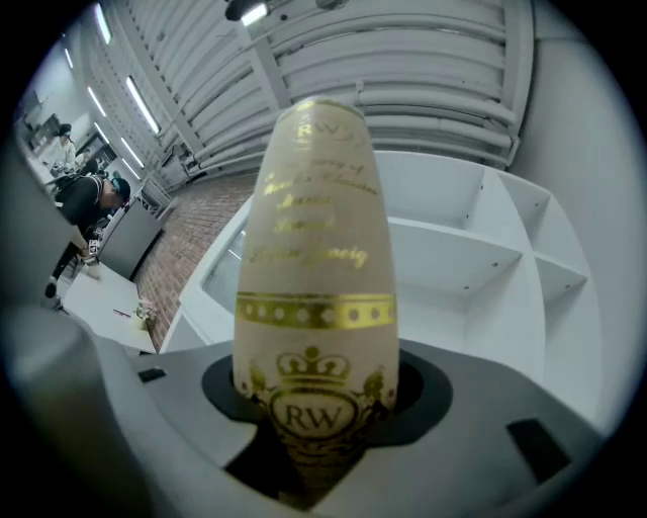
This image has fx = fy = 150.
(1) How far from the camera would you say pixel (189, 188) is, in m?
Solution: Its depth is about 2.13 m.
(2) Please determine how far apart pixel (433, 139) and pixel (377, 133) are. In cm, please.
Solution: 37 cm
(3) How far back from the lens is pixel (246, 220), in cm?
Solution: 38 cm or so.
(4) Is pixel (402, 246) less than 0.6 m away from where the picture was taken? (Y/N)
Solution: Y.
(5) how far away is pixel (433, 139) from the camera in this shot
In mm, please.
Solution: That's 712 mm.
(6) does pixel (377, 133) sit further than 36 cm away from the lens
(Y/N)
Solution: Y.
